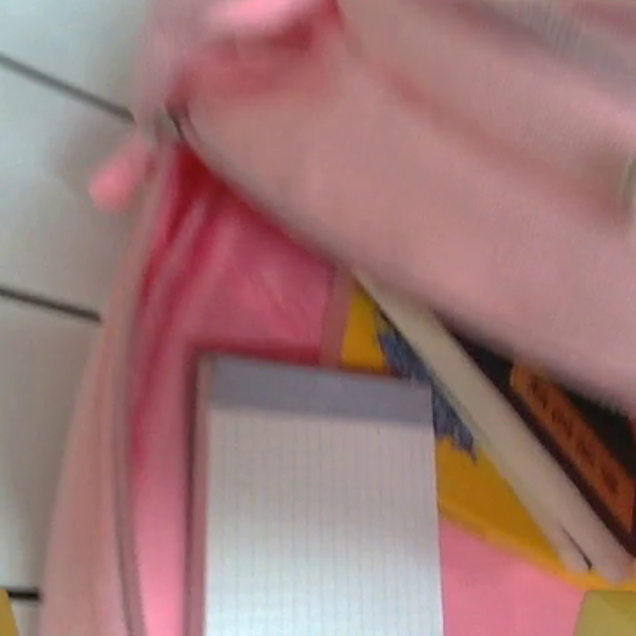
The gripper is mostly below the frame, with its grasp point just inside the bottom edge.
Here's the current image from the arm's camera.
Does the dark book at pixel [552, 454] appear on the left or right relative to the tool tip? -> right
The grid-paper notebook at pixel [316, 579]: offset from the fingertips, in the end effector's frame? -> 0.8 cm to the right, 8.4 cm down, 9.8 cm forward
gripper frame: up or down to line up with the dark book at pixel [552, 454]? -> down
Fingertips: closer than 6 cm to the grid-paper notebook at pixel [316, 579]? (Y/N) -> N
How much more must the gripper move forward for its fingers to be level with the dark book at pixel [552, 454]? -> 16.3 cm
